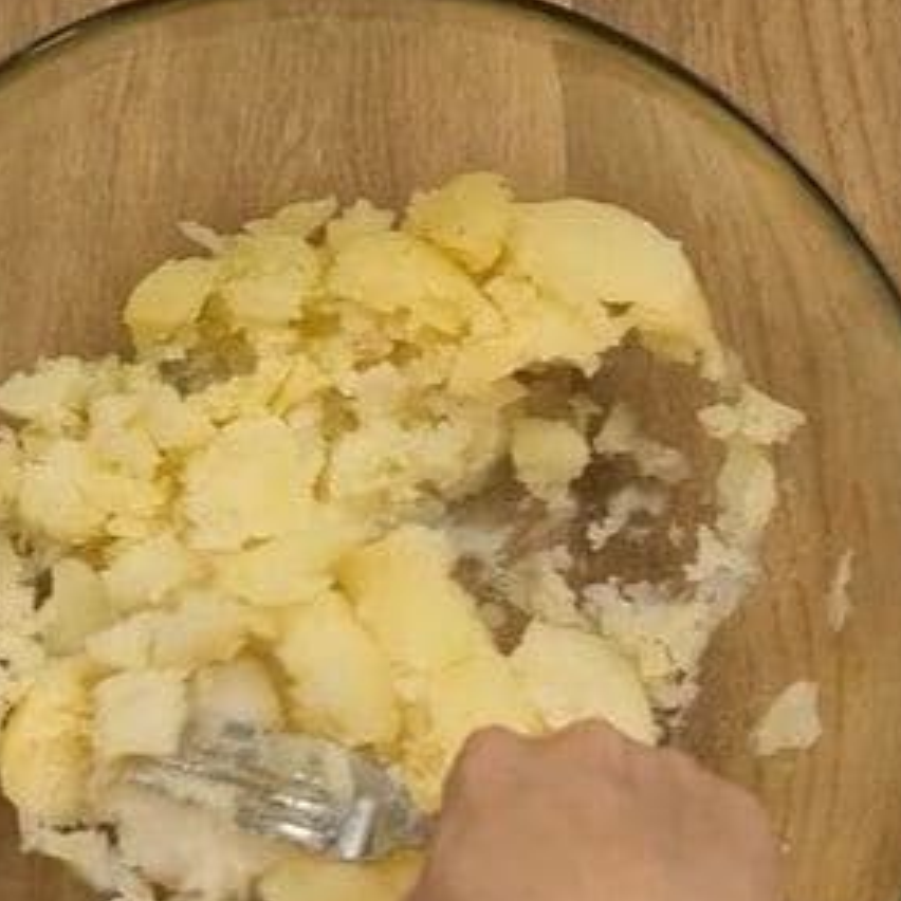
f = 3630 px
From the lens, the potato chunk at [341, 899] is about 79.7 cm away.
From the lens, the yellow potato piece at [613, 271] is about 79.6 cm away.
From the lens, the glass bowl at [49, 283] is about 81.7 cm away.
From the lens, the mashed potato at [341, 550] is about 79.8 cm away.
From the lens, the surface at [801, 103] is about 84.6 cm away.
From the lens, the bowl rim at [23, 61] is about 78.0 cm away.
